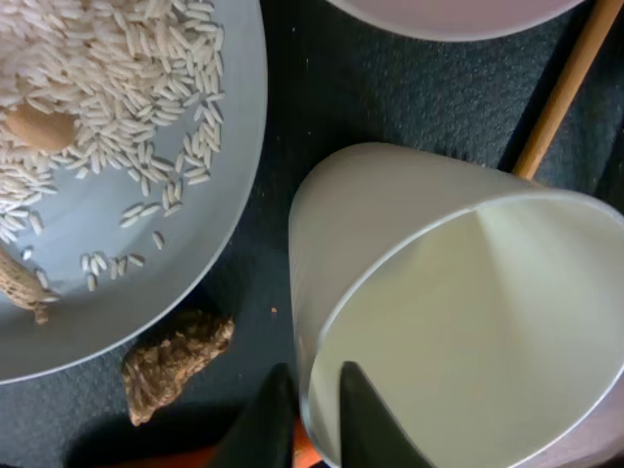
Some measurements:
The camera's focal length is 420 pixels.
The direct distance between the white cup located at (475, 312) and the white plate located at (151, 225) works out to 4.4 in.
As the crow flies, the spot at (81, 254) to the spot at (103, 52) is 2.7 in.
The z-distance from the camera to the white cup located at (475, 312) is 5.3 in.
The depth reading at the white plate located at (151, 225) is 5.7 in.
